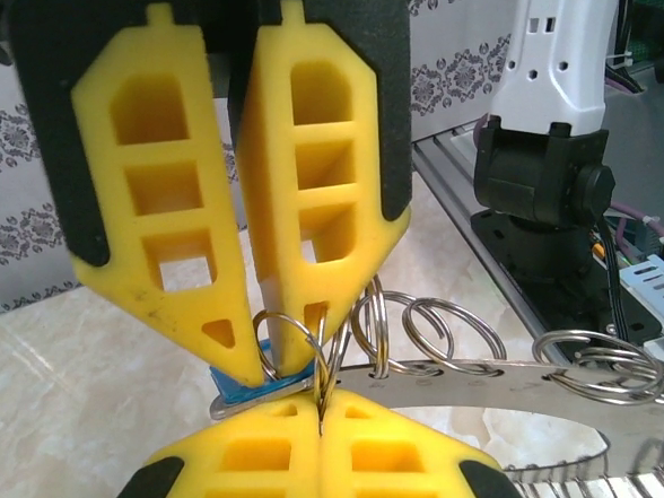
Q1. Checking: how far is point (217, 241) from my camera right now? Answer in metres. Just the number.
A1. 0.074

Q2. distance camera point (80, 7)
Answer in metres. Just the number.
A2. 0.062

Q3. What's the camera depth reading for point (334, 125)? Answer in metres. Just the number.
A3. 0.077

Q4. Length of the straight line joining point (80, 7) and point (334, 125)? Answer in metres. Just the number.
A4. 0.042

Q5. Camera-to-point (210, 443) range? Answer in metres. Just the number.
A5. 0.068

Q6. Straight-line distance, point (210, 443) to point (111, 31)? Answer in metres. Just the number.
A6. 0.064

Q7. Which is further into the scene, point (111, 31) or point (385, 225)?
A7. point (385, 225)

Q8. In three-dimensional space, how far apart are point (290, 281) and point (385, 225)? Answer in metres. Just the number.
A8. 0.021

